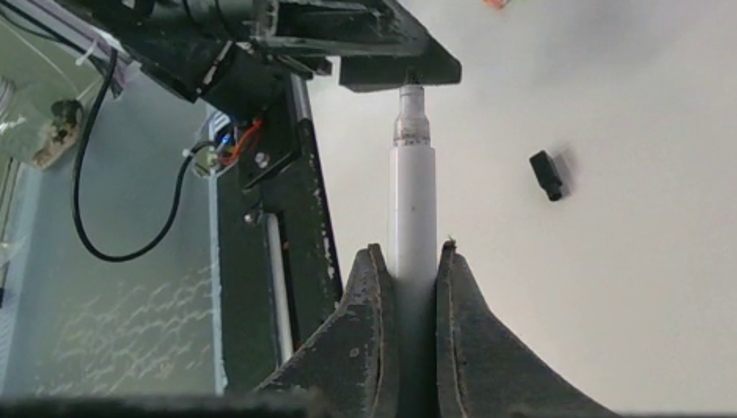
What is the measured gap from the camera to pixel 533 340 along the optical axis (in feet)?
1.27

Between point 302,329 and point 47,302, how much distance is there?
1.387 ft

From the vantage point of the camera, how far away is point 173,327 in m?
0.62

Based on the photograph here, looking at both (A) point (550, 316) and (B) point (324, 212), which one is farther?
(B) point (324, 212)

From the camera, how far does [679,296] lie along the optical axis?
34.1 centimetres

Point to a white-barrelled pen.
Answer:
(414,172)

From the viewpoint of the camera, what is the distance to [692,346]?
1.074 ft

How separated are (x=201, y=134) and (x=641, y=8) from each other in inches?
18.71

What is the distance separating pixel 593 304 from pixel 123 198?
58.5 centimetres

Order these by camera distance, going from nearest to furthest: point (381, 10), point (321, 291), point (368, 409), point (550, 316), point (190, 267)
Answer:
1. point (368, 409)
2. point (381, 10)
3. point (550, 316)
4. point (321, 291)
5. point (190, 267)

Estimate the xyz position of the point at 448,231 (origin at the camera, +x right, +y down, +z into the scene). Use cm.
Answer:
(5.6, 1.5, 46.3)

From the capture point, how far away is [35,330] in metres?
0.79

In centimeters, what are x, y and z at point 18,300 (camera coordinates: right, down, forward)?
(-41.8, 10.9, 85.2)

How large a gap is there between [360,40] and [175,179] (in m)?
0.44

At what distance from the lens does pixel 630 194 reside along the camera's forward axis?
0.39 m

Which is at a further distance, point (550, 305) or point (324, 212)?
point (324, 212)

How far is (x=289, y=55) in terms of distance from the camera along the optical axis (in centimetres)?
37.1

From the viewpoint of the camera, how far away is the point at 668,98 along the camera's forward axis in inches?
15.54
